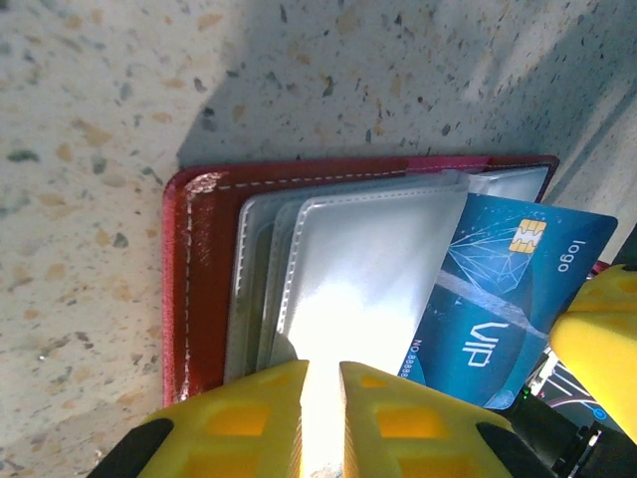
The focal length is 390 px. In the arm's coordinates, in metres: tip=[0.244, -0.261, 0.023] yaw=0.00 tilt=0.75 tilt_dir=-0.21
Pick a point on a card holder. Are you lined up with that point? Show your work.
Card holder: pixel (368, 251)
Where the gripper would land if lowered straight down: (313, 370)
Offset right in the picture: about 0.017 m
Offset up in the picture: about 0.028 m
Picture right, in the arm's axes = (cos(yaw), sin(yaw)) = (cos(0.00), sin(0.00)) = (1.000, 0.000)
Picture up, in the arm's axes = (-sin(yaw), cos(yaw)) = (0.000, 1.000)
Move = offset right * picture right + offset up * picture up = 0.017 * (1.000, 0.000) + 0.028 * (0.000, 1.000) = (0.017, 0.028) m
New position = tip + move = (0.244, -0.261) + (0.017, 0.028) = (0.261, -0.233) m
Length of the move = sqrt(0.017^2 + 0.028^2) = 0.033 m
Lined up (within 0.02 m)? 0.033 >= 0.02, so no
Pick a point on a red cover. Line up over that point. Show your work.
Red cover: pixel (204, 198)
Where the gripper would land if lowered straight down: (313, 370)
Offset right in the picture: about -0.015 m
Offset up in the picture: about 0.052 m
Picture right, in the arm's axes = (cos(yaw), sin(yaw)) = (cos(0.00), sin(0.00)) = (1.000, 0.000)
Picture up, in the arm's axes = (-sin(yaw), cos(yaw)) = (0.000, 1.000)
Move = offset right * picture right + offset up * picture up = -0.015 * (1.000, 0.000) + 0.052 * (0.000, 1.000) = (-0.015, 0.052) m
New position = tip + move = (0.244, -0.261) + (-0.015, 0.052) = (0.229, -0.209) m
Length of the move = sqrt((-0.015)^2 + 0.052^2) = 0.054 m
Already lined up (within 0.02 m)? 0.054 >= 0.02, so no
